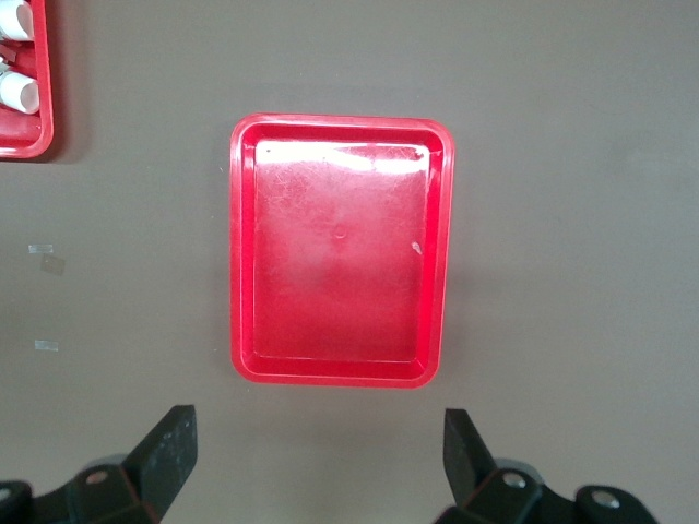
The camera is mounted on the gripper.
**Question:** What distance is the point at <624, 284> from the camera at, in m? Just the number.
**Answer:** 0.55

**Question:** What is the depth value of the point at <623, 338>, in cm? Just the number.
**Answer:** 56

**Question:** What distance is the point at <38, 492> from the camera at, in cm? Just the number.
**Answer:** 60

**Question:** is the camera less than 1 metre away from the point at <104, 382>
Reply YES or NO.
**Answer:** YES

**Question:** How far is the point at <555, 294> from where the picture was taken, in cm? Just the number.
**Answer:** 55

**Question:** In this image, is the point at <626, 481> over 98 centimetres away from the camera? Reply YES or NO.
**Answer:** NO

